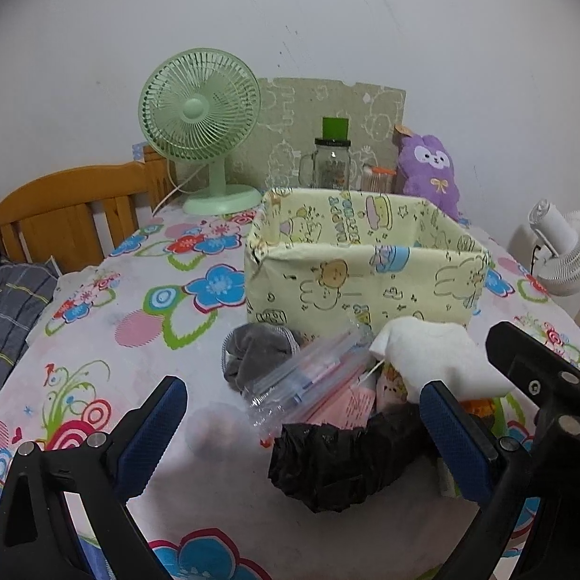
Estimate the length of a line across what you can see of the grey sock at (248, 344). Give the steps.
Physical size ≈ 3.8 cm
Edges: (233, 330), (274, 369)
Apparent size = √((274 − 233)² + (369 − 330)²) = 57 px
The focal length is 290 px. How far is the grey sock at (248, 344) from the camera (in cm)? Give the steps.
Depth = focal length × physical size / apparent size = 290 × 3.8 / 57 = 19.3 cm
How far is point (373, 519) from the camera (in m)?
0.13
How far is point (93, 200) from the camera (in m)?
0.62
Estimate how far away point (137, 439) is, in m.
0.07
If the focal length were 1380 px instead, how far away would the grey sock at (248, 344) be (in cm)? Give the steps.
Depth = focal length × physical size / apparent size = 1380 × 3.8 / 57 = 92.0 cm
